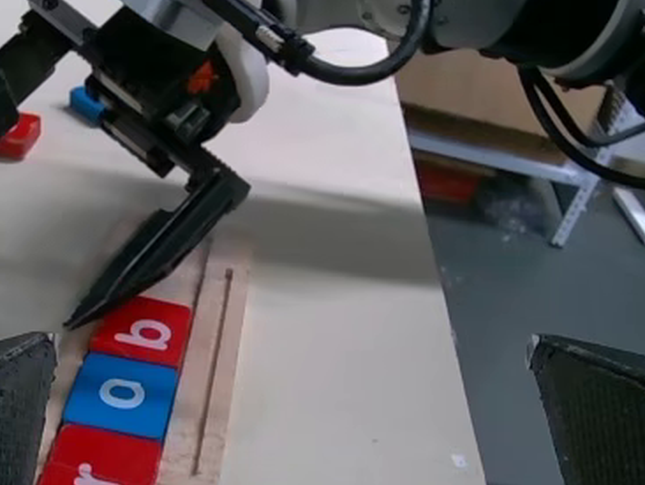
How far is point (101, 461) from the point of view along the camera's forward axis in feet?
0.651

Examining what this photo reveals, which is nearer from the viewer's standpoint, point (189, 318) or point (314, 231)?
point (189, 318)

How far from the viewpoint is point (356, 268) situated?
336mm

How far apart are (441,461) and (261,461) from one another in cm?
6.7

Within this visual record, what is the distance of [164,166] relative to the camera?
0.267 m

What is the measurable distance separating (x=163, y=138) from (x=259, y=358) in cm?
9.1

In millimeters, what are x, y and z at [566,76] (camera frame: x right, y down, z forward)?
(109, -74, 338)

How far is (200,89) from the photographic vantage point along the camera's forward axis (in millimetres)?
251

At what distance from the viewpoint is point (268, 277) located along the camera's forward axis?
0.311m

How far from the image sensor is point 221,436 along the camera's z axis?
22.6 cm

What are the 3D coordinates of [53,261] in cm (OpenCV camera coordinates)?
(-11.2, 0.8, 28.1)

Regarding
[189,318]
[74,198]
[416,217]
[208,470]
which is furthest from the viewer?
[416,217]

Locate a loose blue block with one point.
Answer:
(87, 104)

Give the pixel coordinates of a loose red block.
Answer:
[14, 133]

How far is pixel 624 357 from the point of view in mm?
91

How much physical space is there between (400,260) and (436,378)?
82 millimetres

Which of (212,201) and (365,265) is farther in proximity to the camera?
(365,265)

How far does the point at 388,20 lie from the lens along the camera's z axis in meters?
0.297

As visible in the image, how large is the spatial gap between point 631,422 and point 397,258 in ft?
0.899
